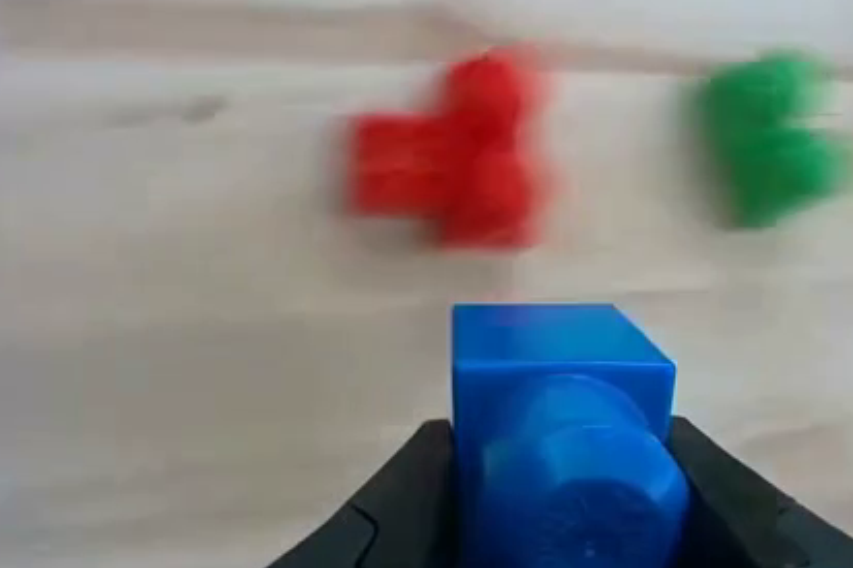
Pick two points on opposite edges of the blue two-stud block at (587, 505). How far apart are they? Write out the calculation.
True size ≈ 2.9 cm
Endpoints: (461, 505), (686, 505)
Size in pixels = 686 - 461 = 225 px
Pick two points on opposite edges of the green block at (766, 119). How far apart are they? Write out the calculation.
True size ≈ 5.9 cm
Endpoints: (750, 63), (793, 209)
Size in pixels = √((793 - 750)² + (209 - 63)²) = 152 px
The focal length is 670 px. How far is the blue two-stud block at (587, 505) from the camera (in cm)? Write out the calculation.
Distance from the camera = focal length × true size / size in pixels = 670 × 2.9 / 225 = 8.6 cm
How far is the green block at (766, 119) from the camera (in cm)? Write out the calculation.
Distance from the camera = focal length × true size / size in pixels = 670 × 5.9 / 152 = 26.0 cm
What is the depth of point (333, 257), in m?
0.234
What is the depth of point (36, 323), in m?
0.208
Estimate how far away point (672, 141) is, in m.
0.273
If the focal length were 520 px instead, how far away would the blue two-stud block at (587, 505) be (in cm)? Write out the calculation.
Distance from the camera = focal length × true size / size in pixels = 520 × 2.9 / 225 = 6.7 cm
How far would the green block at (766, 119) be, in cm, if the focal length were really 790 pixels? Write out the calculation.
Distance from the camera = focal length × true size / size in pixels = 790 × 5.9 / 152 = 30.7 cm
